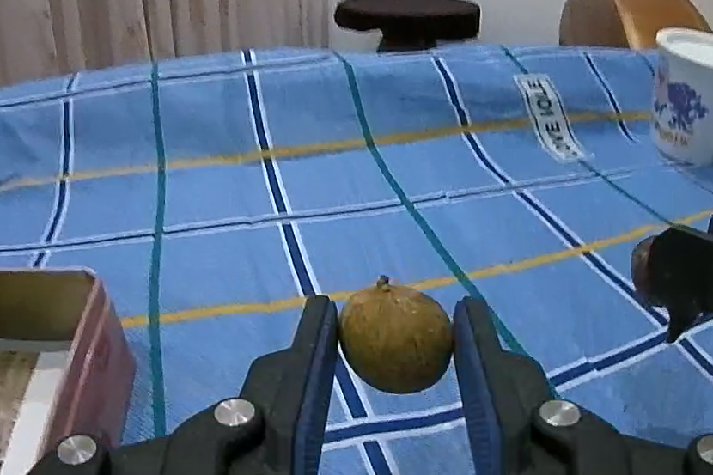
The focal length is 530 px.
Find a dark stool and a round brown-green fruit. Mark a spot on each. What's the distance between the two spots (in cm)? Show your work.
Dark stool: pixel (406, 20), depth ≈ 203.2 cm
Round brown-green fruit: pixel (396, 334), depth ≈ 11.4 cm
Offset across the image ≈ 65.6 cm
Depth offset = 203.2 − 11.4 = 191.8 cm
Straight-line distance = √(offset across the image² + depth offset²) = √(65.6² + 191.8²) = 202.7 cm
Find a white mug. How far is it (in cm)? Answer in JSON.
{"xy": [702, 86], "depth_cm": 36.5}
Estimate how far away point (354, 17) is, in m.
2.07
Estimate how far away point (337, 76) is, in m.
0.41
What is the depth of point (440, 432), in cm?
18.1
